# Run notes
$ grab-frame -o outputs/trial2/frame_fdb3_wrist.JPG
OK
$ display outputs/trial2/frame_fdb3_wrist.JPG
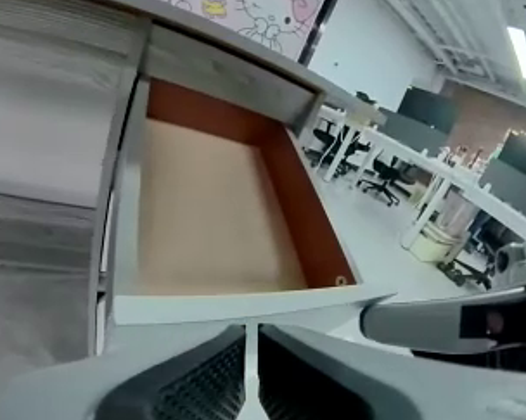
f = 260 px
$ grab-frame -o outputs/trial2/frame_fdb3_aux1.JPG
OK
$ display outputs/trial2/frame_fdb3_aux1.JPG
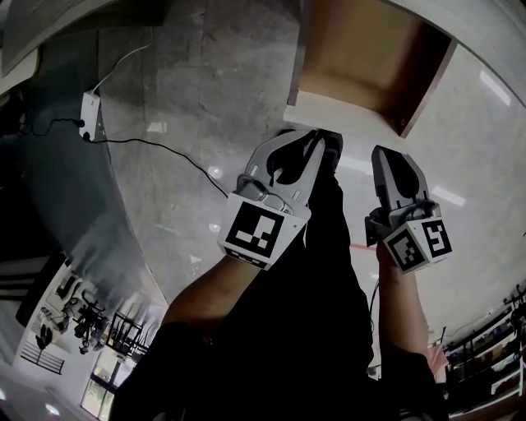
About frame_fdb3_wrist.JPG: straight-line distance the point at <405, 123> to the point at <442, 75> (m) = 3.399
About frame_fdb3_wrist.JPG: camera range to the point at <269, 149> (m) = 0.333
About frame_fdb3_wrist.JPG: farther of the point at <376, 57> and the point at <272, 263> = point at <376, 57>
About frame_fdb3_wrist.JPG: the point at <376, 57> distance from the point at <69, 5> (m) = 4.404
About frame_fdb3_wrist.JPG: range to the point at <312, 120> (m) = 0.317
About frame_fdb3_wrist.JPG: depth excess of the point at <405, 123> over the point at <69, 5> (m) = 1.994
